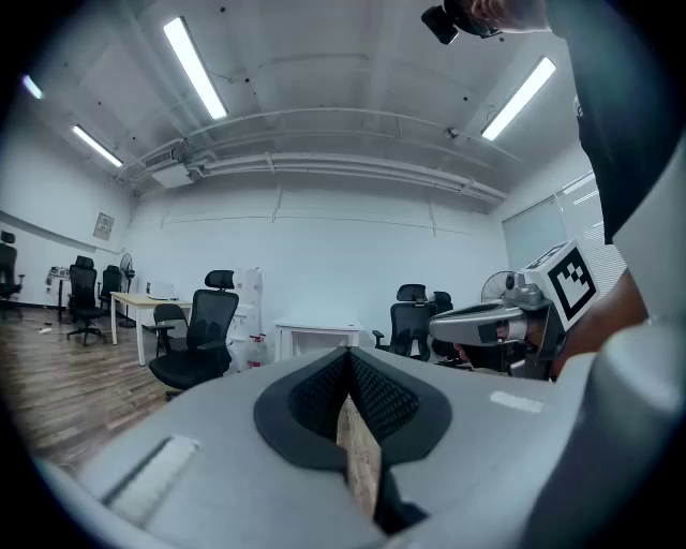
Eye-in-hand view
From where the picture was taken, pixel column 406, row 208 is about 2.3 metres away.
In the comparison between pixel column 468, row 234 and pixel column 277, row 169, the closer to the camera is pixel column 277, row 169.
Comparing how far pixel column 413, row 314 and pixel column 264, row 268 are from the camera, the nearer is pixel column 413, row 314.
The camera is separated from pixel column 371, row 306 by 2.0 metres.
Pixel column 283, row 237 is at a depth of 2.1 metres.
